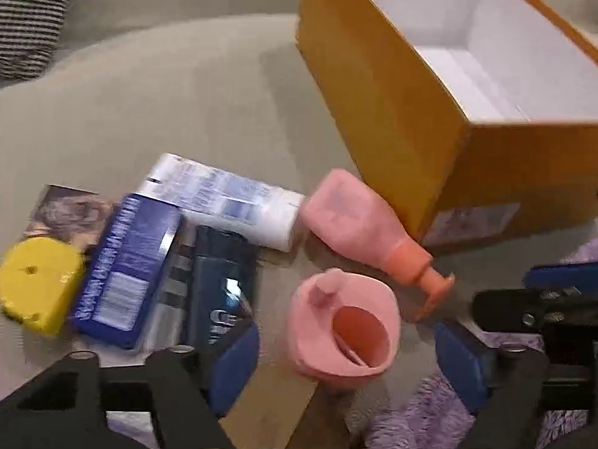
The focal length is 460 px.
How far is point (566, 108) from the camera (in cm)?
38.9
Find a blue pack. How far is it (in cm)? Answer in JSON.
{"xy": [129, 271], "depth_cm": 23.0}
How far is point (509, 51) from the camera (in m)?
0.449
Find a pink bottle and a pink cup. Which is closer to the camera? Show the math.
Pink bottle: at (364, 228), depth ≈ 26.7 cm
Pink cup: at (342, 332), depth ≈ 20.9 cm
Comparison: 20.9 < 26.7
Answer: pink cup
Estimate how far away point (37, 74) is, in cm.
38.8
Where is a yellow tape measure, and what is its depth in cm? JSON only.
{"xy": [38, 286], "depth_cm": 20.3}
